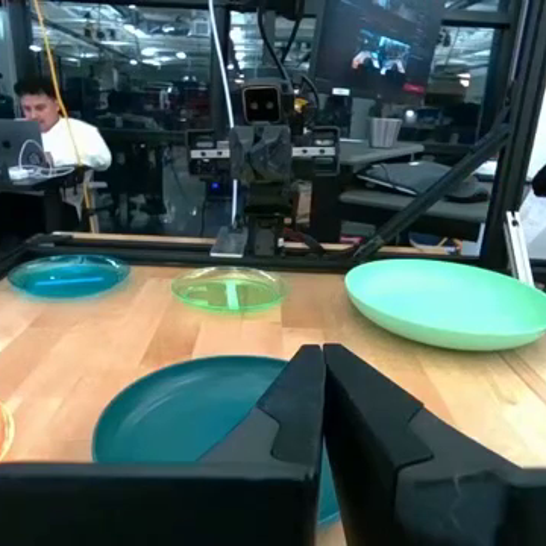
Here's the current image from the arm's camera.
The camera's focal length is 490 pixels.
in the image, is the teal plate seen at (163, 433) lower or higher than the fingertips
The teal plate seen at (163, 433) is lower in the image.
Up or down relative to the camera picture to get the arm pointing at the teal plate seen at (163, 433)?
Go down to aim at the teal plate seen at (163, 433).
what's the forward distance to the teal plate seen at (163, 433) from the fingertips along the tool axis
8.5 inches along the approach axis.
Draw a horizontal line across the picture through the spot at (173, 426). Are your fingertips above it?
Yes.
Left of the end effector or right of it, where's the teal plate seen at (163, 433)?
I'd say left.
